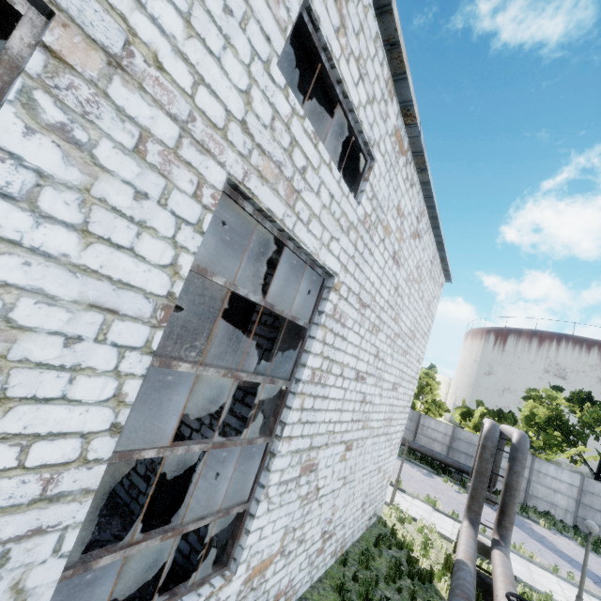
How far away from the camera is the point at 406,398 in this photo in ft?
41.3

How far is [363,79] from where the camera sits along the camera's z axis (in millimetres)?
5055

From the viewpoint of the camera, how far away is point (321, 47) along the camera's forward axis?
4.17 meters

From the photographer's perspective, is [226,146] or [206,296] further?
[206,296]

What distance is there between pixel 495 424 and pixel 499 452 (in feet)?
37.0

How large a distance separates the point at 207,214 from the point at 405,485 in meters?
20.5

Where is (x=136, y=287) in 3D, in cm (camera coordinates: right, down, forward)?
(-144, -11, 264)

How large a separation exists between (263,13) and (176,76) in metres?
1.43

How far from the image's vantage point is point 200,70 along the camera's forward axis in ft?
8.99

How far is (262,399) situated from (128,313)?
3.93 metres

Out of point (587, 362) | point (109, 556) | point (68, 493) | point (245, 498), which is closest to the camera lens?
point (68, 493)

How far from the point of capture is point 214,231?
915cm

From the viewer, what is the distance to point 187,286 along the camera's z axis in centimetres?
896

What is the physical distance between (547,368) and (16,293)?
9645cm

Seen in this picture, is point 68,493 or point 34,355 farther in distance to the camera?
point 68,493

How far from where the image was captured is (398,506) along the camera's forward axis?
14.6 m

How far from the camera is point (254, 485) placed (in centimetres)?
498

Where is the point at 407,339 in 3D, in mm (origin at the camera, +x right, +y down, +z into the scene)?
(3835, 1402, 10812)

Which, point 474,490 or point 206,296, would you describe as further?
point 474,490

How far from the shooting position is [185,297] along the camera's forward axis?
348 inches

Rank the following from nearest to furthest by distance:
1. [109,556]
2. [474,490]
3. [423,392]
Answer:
[109,556] < [474,490] < [423,392]

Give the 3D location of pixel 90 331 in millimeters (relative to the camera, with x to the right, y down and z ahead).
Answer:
(-1687, 253, 2416)

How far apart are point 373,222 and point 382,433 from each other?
765 cm
